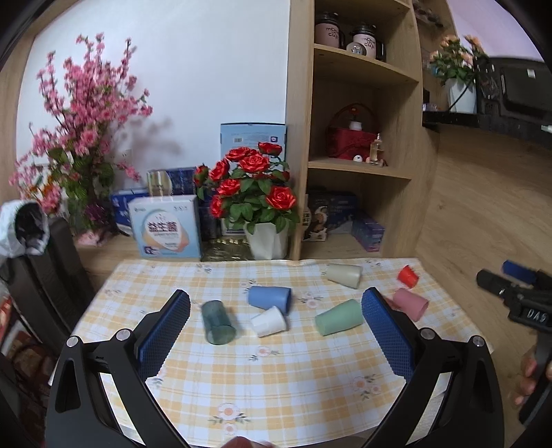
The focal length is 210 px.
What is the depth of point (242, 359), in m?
0.39
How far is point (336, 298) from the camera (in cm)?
58.6
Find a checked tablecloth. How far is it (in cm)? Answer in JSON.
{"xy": [276, 379], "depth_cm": 35.1}
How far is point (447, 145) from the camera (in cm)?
54.2
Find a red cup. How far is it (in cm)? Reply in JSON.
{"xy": [408, 276], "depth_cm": 61.6}
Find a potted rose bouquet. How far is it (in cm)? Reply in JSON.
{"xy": [254, 193], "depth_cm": 59.0}
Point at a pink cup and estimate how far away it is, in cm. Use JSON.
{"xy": [411, 303], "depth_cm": 47.7}
